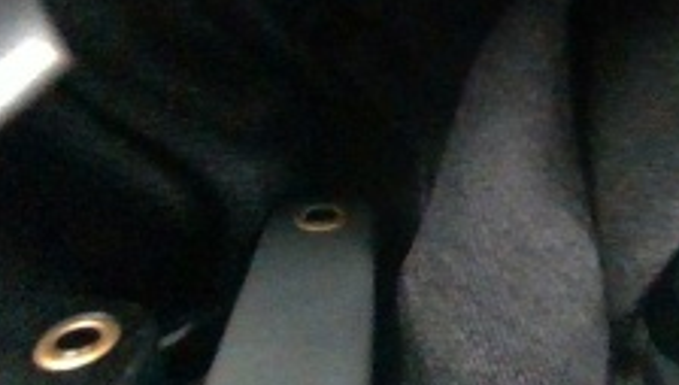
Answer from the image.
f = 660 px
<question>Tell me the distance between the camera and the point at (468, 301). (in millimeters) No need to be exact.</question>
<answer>67 millimeters.</answer>
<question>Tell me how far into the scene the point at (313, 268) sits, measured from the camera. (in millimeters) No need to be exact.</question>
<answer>73 millimeters.</answer>
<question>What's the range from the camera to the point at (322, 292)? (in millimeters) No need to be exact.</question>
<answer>70 millimeters.</answer>
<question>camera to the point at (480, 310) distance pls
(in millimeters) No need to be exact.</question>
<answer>66 millimeters.</answer>
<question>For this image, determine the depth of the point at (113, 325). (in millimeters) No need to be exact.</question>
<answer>70 millimeters.</answer>
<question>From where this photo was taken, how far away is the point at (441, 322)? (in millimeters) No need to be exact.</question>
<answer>66 millimeters.</answer>
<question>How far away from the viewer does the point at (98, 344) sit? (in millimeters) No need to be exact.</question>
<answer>68 millimeters.</answer>
